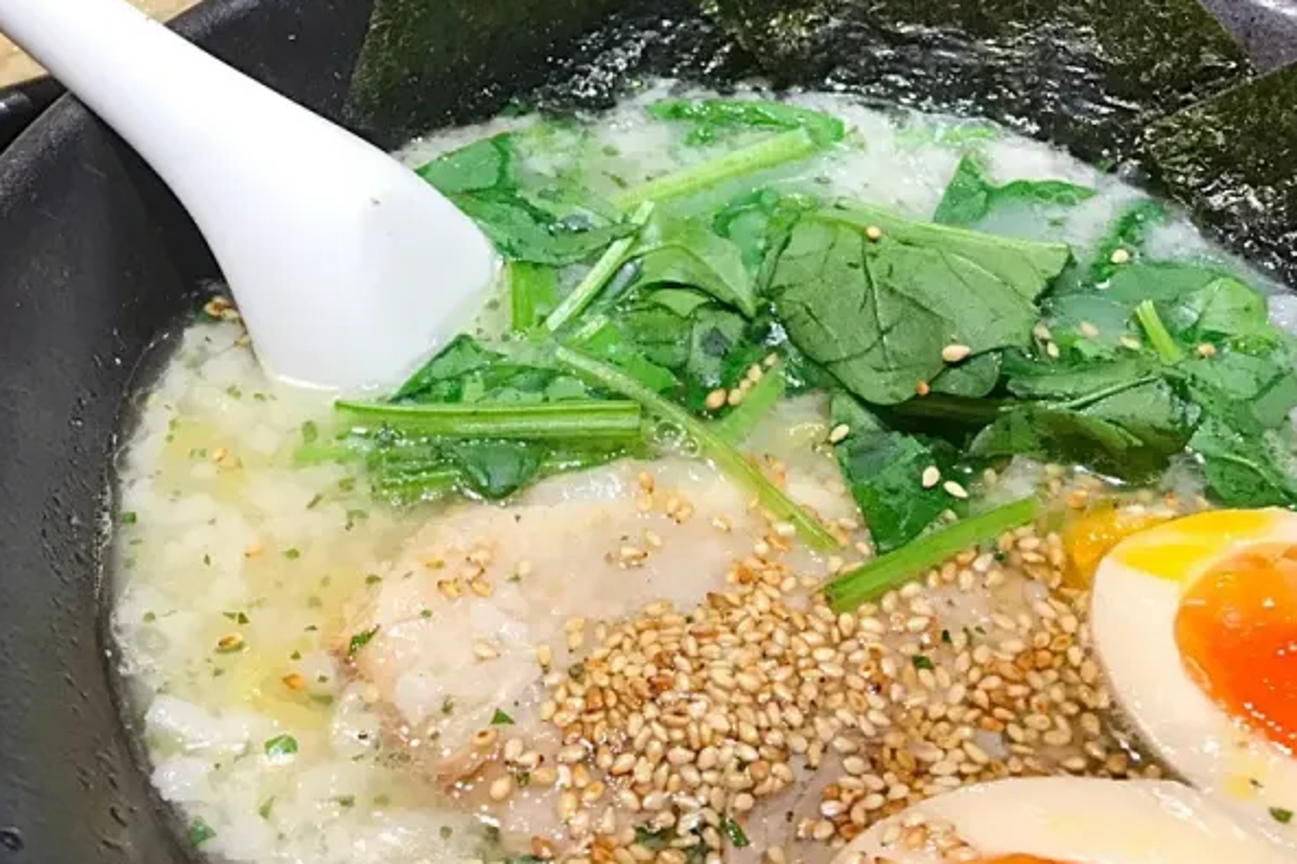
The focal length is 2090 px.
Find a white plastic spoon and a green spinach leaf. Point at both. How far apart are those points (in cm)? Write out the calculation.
White plastic spoon: pixel (193, 123), depth ~ 30.2 cm
Green spinach leaf: pixel (902, 296), depth ~ 30.8 cm
Offset across the image ~ 10.7 cm
Depth offset = 30.8 - 30.2 = 0.6 cm
Straight-line distance = sqrt(offset across the image**2 + depth offset**2) = sqrt(10.7**2 + 0.6**2) = 10.7 cm
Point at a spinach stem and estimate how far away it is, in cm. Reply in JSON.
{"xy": [499, 418], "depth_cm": 30.8}
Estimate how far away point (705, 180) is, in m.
0.342
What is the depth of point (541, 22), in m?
0.348
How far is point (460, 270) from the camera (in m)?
0.323
